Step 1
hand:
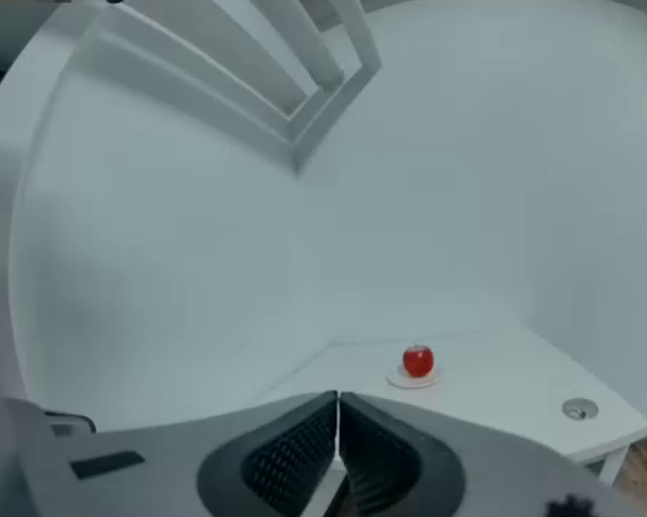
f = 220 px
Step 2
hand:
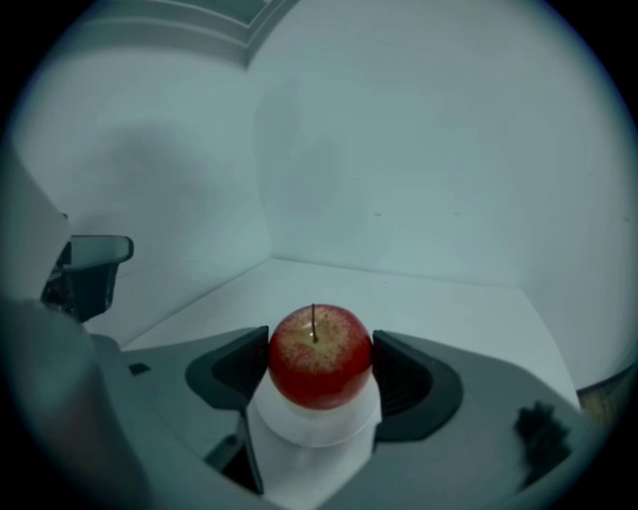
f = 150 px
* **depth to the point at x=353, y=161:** 32 cm
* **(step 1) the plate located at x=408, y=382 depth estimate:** 48 cm
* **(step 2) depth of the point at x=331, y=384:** 7 cm
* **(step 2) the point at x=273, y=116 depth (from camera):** 36 cm
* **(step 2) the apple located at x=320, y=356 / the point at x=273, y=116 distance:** 59 cm
